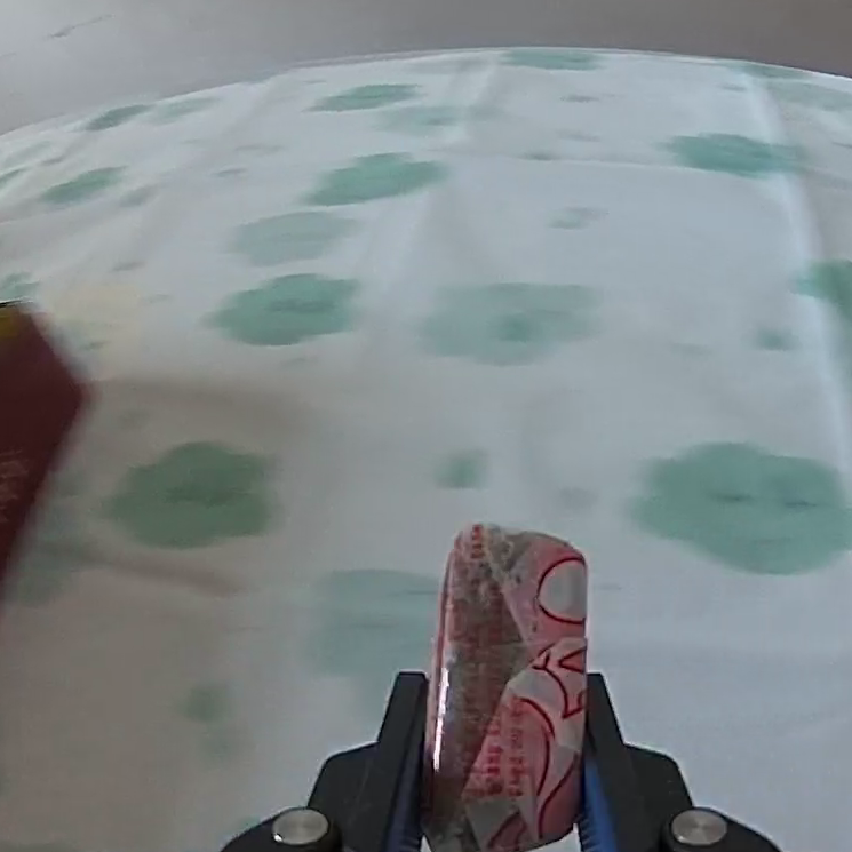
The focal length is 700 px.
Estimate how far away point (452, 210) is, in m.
0.298
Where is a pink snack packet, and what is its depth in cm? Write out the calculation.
Pixel: (506, 705)
Edge pixels: (429, 692), (584, 702)
Size in pixels = sqrt((584 - 429)^2 + (702 - 692)^2) = 155 px
True size ≈ 2.2 cm
Distance = focal length * true size / size in pixels = 700 * 2.2 / 155 = 9.9 cm
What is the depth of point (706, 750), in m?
0.162
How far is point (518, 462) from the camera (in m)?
0.216
